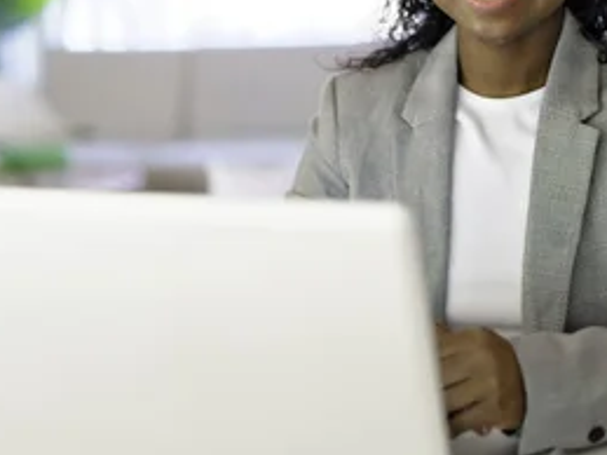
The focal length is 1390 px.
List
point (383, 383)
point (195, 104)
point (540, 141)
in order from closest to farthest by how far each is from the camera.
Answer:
1. point (383, 383)
2. point (540, 141)
3. point (195, 104)

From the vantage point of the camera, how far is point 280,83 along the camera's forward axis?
18.7 feet

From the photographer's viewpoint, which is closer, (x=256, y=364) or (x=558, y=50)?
(x=256, y=364)

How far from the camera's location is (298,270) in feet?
2.54

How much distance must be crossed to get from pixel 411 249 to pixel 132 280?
188 mm

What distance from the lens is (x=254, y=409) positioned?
0.85 metres

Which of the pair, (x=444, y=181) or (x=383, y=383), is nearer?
(x=383, y=383)

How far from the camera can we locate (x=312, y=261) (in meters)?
0.77

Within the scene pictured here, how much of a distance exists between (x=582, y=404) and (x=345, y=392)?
32 cm

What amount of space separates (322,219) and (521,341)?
15.2 inches

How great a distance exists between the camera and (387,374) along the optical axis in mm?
777

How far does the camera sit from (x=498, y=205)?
4.71 ft

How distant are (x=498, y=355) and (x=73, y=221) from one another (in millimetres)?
381

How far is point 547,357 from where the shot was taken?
1079 millimetres

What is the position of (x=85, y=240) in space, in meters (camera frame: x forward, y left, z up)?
(0.84, 0.13, -0.01)

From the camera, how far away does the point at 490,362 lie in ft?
3.47

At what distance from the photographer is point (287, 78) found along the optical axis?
569 cm

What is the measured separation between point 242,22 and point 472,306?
510 cm

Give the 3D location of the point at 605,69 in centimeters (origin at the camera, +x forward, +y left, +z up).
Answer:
(142, -31, 16)

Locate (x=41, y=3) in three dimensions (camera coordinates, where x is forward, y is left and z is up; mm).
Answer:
(6537, 1206, 1036)

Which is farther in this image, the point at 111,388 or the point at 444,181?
the point at 444,181

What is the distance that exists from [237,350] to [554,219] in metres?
0.61

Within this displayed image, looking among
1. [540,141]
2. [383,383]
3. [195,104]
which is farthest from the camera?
[195,104]
